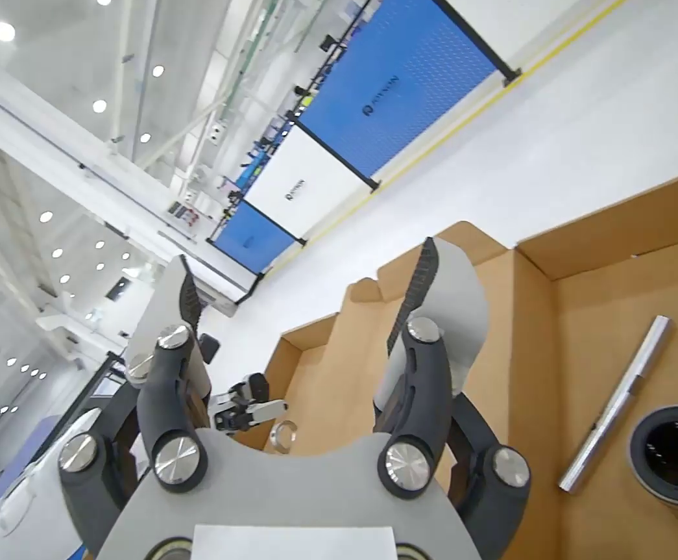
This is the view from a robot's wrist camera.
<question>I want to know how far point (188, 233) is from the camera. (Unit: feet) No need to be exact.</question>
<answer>About 13 feet</answer>
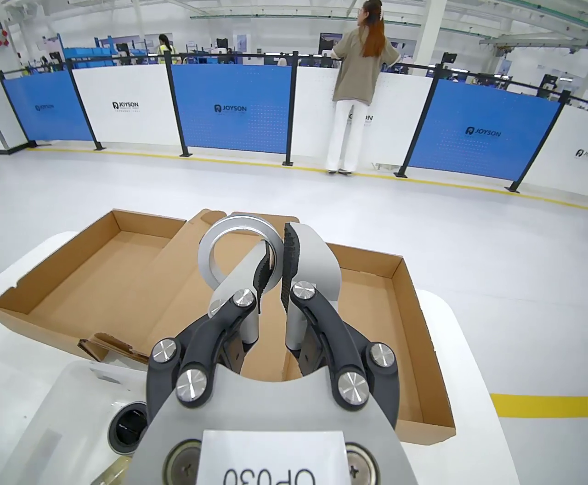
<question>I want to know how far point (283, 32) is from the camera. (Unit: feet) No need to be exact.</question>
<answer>About 12 feet</answer>
